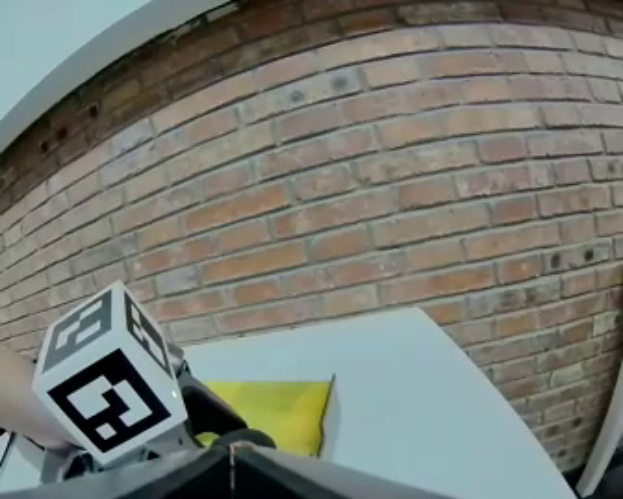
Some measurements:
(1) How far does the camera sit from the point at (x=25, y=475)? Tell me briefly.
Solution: Close to 16.1 cm.
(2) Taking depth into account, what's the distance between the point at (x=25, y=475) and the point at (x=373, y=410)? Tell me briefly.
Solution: About 46.2 cm apart.
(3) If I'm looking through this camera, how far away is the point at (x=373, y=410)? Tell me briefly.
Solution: Around 27.9 cm.
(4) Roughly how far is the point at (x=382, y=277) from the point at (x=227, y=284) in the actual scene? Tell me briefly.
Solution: 31.2 cm or so.
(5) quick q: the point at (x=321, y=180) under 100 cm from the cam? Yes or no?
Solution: Yes
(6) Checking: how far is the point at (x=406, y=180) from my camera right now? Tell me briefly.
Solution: Estimated at 53.0 cm.
